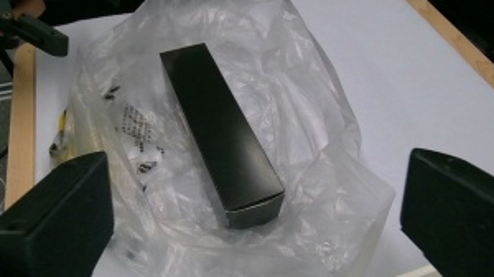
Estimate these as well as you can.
**What's the minimum gripper opening that fits around the box (mm)? Use a full sentence.**
In reality, the box is 44 millimetres wide.

**Checking: how far is the box from my camera right now (mm)? Use a full sentence.**
The estimated depth of the box from the camera is 296 millimetres.

